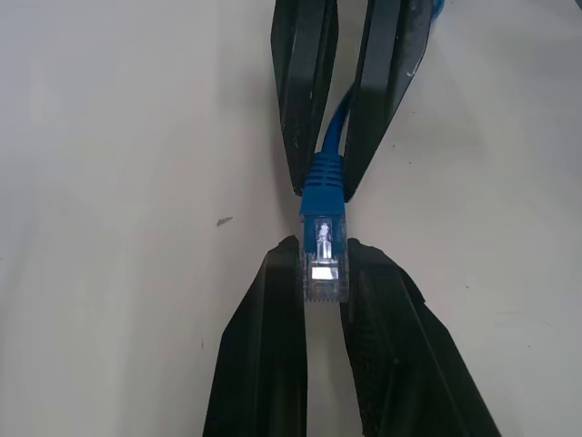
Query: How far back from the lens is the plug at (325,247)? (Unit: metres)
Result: 0.087
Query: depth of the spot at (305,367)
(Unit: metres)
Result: 0.063
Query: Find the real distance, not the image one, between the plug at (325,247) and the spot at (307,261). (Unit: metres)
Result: 0.005
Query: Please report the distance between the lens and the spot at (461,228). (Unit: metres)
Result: 0.127
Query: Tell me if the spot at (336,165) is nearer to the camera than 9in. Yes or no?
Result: yes
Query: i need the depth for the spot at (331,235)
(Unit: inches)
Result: 3.5
